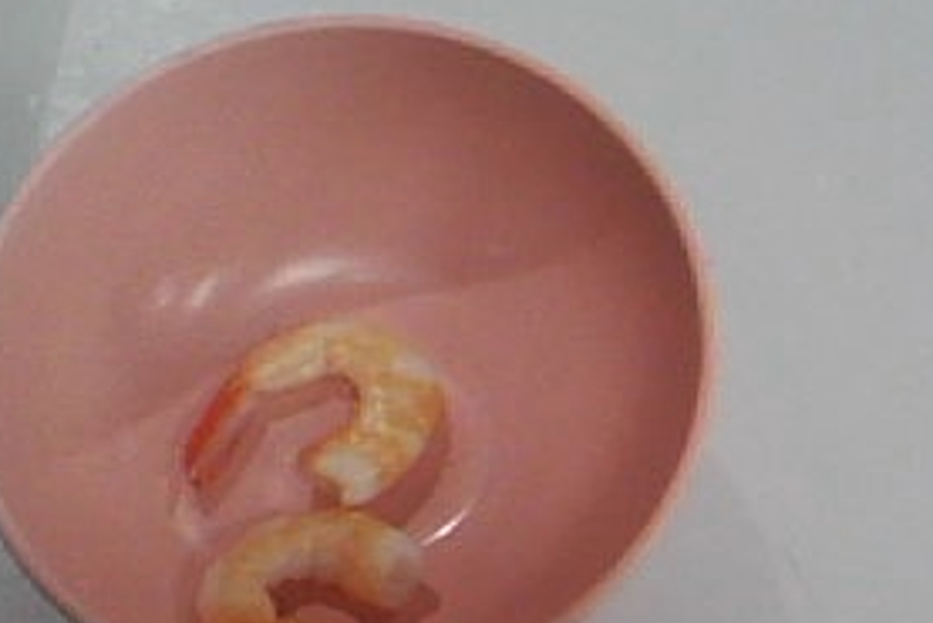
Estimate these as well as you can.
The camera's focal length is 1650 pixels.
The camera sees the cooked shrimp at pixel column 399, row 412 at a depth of 0.342 m.
